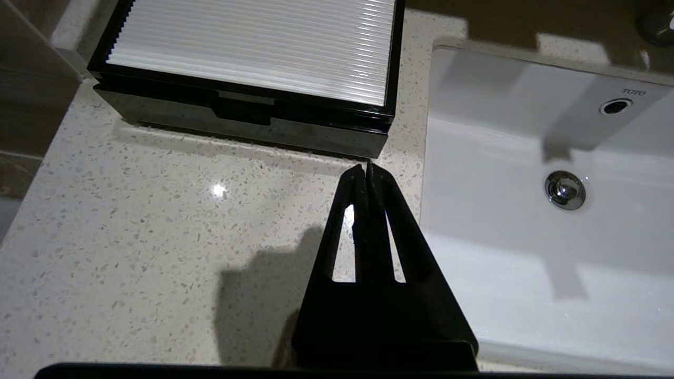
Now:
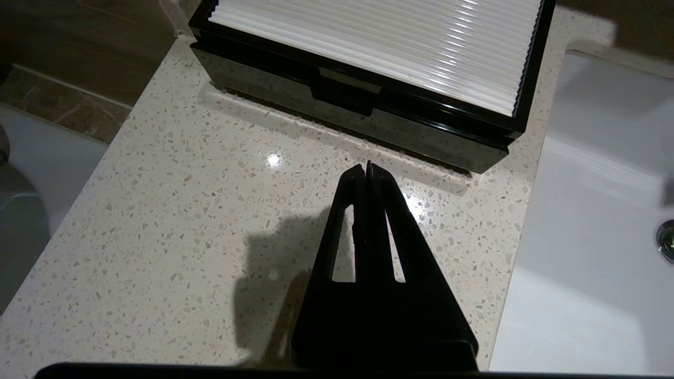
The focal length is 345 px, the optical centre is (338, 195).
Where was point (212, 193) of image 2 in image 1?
[141, 220]
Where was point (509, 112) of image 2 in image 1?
[381, 103]
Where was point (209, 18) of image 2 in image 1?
[107, 60]
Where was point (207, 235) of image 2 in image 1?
[141, 259]
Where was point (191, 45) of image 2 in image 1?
[94, 87]
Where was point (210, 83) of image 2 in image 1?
[122, 120]
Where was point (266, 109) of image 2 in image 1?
[180, 135]
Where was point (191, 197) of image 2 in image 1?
[120, 228]
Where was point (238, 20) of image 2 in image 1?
[135, 59]
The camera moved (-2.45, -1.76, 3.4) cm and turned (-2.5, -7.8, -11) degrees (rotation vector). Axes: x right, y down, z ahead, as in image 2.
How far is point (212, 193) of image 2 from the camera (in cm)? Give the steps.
In image 1: (141, 220)
Lens distortion: small
Without the rotation = (141, 220) rotated by (2.5, 7.8, 11) degrees = (199, 173)
Shift in y = 173 − 193 = -20 px
Pixels from centre = 173 − 195 = -22 px
Depth = (focal length × move down − pixels from centre × move ahead) ÷ shift = (345 × (-1.76) − (-22) × 3.4) ÷ (-20) = (-607.2 − (-74.8)) ÷ (-20) = -532.4 ÷ (-20) = 26.6 cm
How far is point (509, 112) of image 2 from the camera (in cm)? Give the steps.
In image 1: (381, 103)
Lens distortion: small
Without the rotation = (381, 103) rotated by (2.5, 7.8, 11) degrees = (450, 99)
Shift in x = 450 − 509 = -59 px
Pixels from centre = 450 − 338 = 112 px
Depth = (focal length × move right − pixels from centre × move ahead) ÷ shift = (345 × (-2.45) − 112 × 3.4) ÷ (-59) = (-845.25 − 380.8) ÷ (-59) = -1226.05 ÷ (-59) = 20.8 cm
